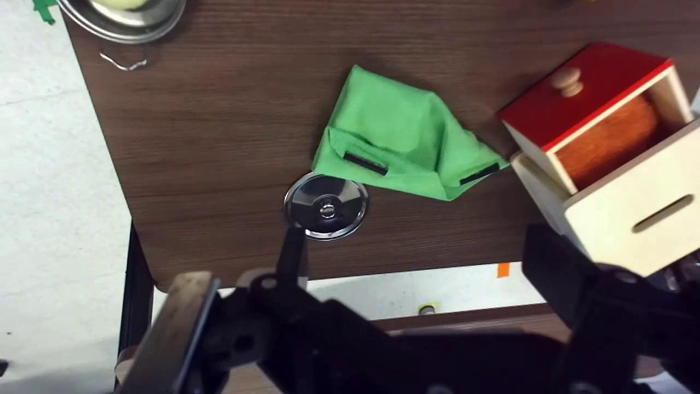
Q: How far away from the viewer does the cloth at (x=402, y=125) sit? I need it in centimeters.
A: The camera is 39.6 centimeters from the cloth at (x=402, y=125).
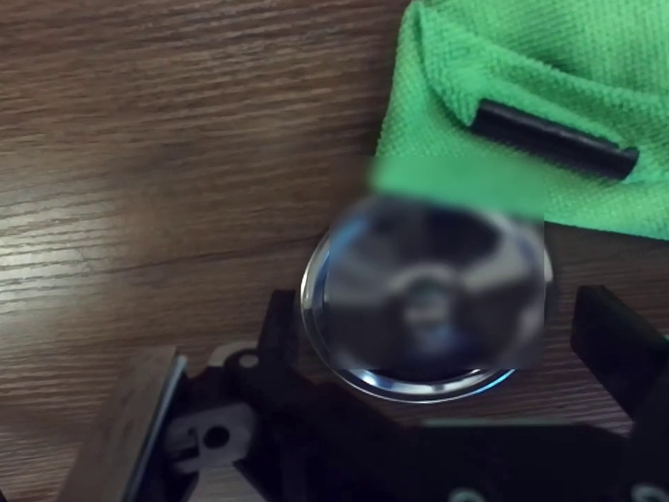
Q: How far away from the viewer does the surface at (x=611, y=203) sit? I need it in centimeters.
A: The camera is 16.0 centimeters from the surface at (x=611, y=203).
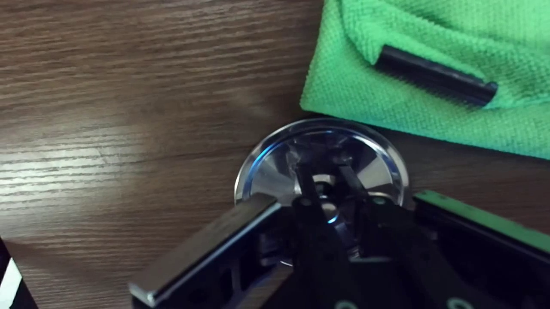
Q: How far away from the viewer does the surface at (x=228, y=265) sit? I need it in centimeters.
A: The camera is 9.8 centimeters from the surface at (x=228, y=265).
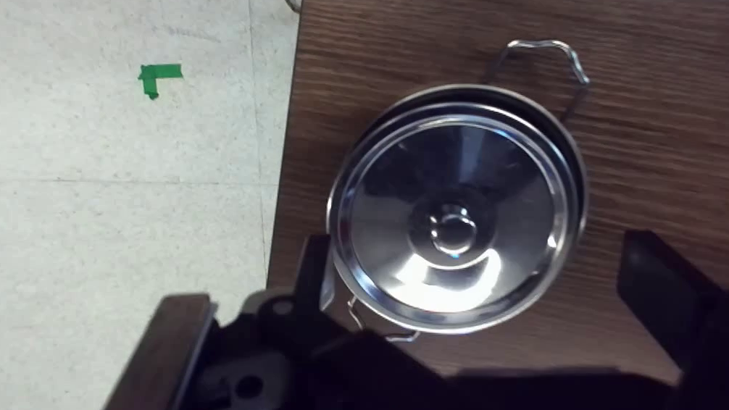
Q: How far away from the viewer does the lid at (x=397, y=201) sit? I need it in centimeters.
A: The camera is 17.6 centimeters from the lid at (x=397, y=201).
